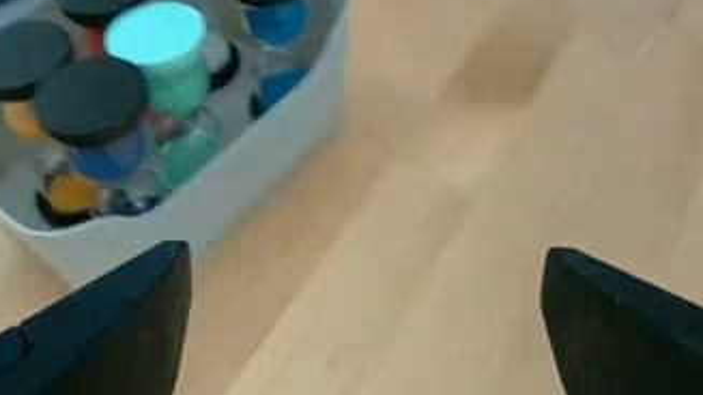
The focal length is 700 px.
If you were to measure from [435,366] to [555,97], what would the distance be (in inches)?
7.11

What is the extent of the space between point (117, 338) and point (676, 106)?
0.389m

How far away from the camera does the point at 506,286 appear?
13.15 inches

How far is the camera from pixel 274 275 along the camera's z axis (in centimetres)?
33.9

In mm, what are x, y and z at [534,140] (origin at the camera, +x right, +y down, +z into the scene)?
(99, -32, 386)

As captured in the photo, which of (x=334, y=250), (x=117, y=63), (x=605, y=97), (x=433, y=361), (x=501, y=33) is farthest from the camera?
(x=501, y=33)

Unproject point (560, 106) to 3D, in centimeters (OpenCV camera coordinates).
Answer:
(11.7, -5.2, 40.1)

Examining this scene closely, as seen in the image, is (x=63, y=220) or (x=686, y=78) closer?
(x=63, y=220)

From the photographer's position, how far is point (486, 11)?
45.3 centimetres

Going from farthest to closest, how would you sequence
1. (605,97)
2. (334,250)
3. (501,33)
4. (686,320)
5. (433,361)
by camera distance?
(501,33)
(605,97)
(334,250)
(433,361)
(686,320)

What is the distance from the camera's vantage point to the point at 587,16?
0.448m

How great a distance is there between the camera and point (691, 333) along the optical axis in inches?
3.07

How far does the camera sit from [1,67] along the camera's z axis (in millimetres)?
285

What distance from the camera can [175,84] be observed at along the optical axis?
0.301 metres

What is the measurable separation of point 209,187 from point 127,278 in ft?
0.759

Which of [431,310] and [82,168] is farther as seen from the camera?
[431,310]

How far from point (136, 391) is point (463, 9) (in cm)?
41.2

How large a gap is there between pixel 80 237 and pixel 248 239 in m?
0.105

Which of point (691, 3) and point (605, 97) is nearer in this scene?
point (605, 97)

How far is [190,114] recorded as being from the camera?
32.5cm

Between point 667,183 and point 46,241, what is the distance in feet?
0.980

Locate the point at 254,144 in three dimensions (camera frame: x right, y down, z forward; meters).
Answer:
(-0.046, -0.025, 0.327)

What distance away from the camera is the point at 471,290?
33.3cm
